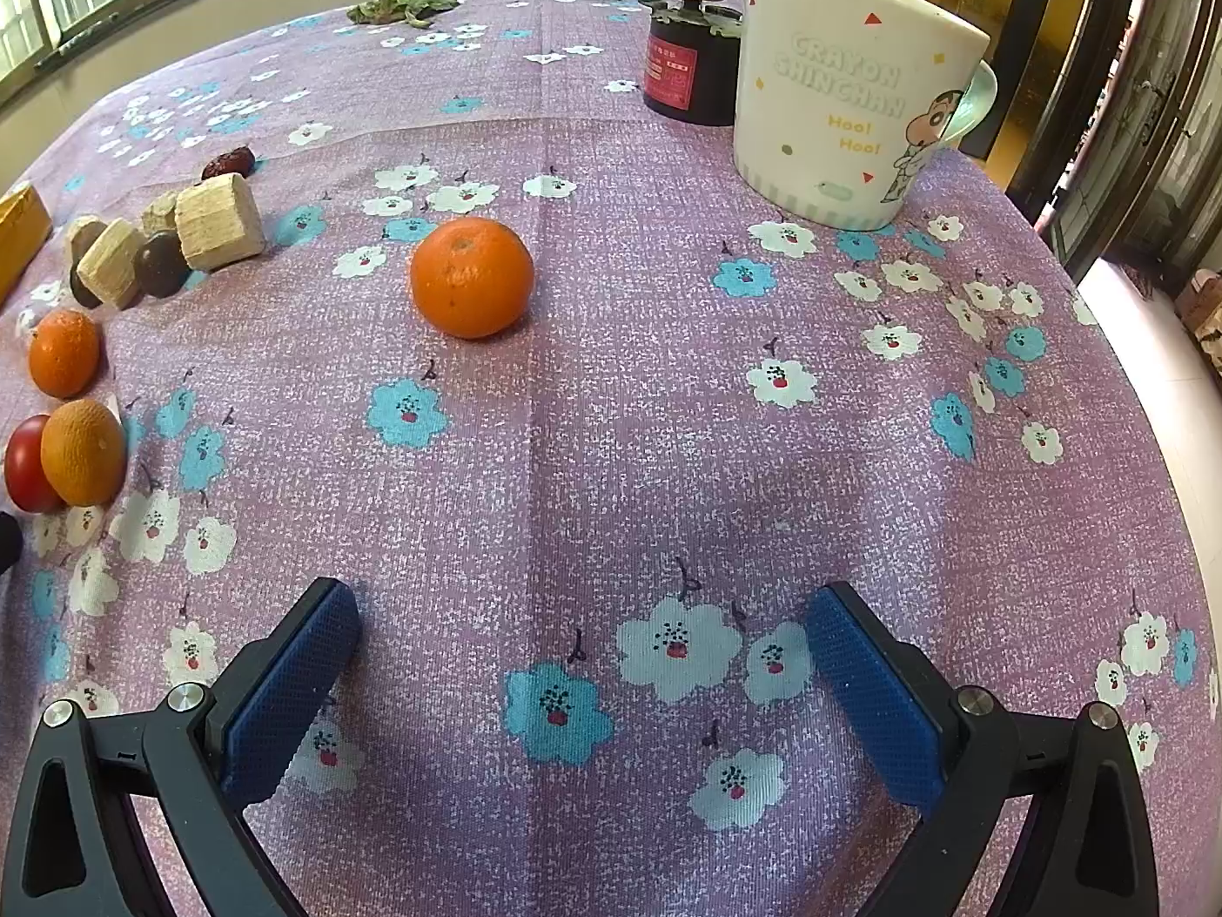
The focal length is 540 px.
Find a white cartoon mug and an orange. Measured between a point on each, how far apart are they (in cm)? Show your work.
White cartoon mug: at (844, 84), depth ~ 13.6 cm
Orange: at (472, 276), depth ~ 13.4 cm
Gap in the image plane ~ 14.0 cm
Depth gap = 13.6 - 13.4 = 0.2 cm
Straight-line distance = sqrt(gap in the image plane**2 + depth gap**2) = sqrt(14.0**2 + 0.2**2) = 14.0 cm
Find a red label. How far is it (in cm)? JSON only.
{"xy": [688, 67], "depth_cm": 21.1}
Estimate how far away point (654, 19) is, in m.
0.21
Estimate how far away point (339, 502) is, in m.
0.12
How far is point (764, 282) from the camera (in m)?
0.17
